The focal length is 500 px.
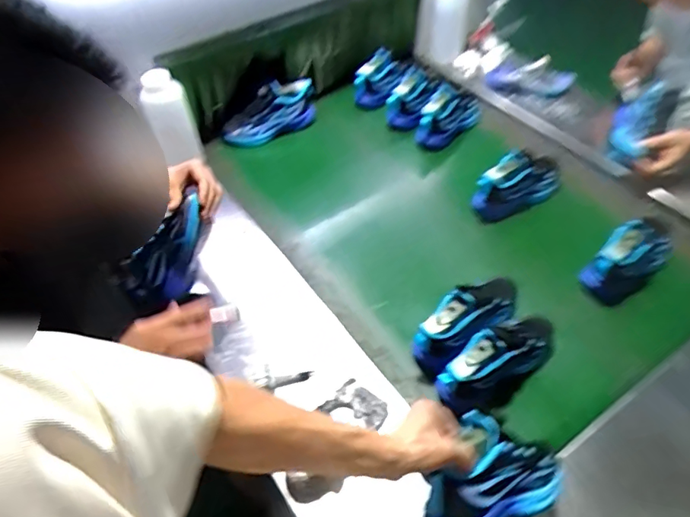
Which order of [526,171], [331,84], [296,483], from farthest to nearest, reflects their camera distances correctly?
[331,84], [526,171], [296,483]

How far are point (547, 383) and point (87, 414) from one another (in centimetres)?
85.4

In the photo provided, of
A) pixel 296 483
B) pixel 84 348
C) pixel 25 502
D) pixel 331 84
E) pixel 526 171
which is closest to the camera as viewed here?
pixel 25 502

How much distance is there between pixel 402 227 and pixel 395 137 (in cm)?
27.6

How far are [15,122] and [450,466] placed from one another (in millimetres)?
865

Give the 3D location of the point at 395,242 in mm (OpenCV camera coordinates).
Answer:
(135, -41, 1328)

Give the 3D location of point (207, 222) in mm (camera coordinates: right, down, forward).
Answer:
(-261, -69, 953)

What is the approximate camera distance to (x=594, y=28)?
1573 mm

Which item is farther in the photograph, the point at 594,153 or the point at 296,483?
the point at 594,153

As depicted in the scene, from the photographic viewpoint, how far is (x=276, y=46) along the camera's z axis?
1408 millimetres

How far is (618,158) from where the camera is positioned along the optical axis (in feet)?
4.074

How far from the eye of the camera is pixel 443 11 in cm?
154.3

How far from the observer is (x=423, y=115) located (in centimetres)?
131.8

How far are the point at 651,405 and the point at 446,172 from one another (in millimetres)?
757

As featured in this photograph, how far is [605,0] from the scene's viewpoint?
154.4cm

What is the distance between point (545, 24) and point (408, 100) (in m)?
0.606

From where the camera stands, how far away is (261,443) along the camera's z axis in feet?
1.525

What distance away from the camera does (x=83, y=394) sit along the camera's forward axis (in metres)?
0.223

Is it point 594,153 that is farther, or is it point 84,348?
point 594,153

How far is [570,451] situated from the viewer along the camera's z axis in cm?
80.7

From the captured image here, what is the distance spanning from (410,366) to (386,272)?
356 millimetres

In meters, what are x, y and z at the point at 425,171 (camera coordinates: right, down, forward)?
(0.223, -0.241, 1.390)

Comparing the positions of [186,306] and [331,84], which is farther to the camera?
[331,84]
